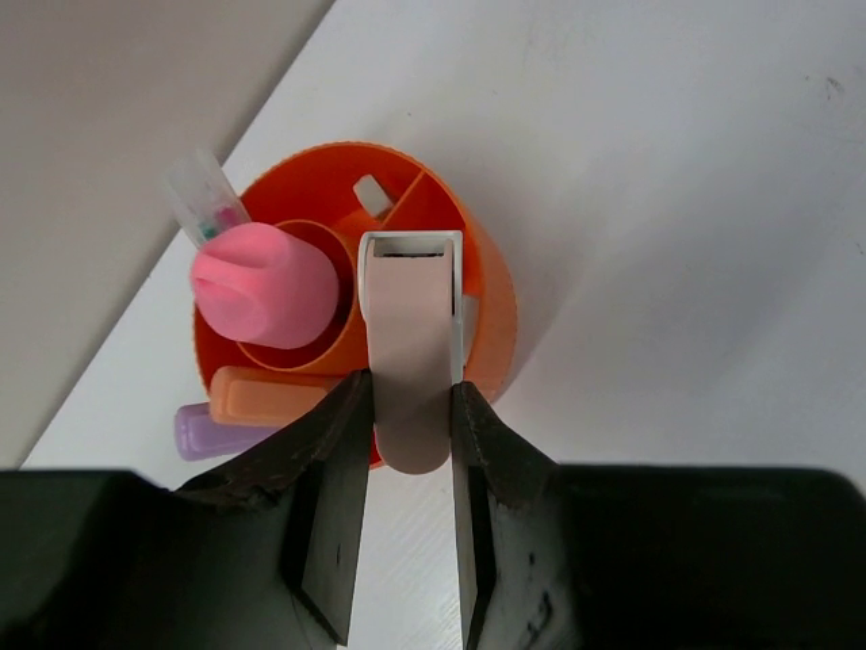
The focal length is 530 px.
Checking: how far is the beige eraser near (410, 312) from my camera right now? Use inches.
Close to 5.4 in.
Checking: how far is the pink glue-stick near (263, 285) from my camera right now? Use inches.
Close to 6.7 in.
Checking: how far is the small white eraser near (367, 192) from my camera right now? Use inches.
Close to 9.6 in.
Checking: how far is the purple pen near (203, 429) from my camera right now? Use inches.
Close to 8.5 in.
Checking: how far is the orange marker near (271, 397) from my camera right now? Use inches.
Close to 8.3 in.
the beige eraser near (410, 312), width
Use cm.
Looks like 2.6 cm.
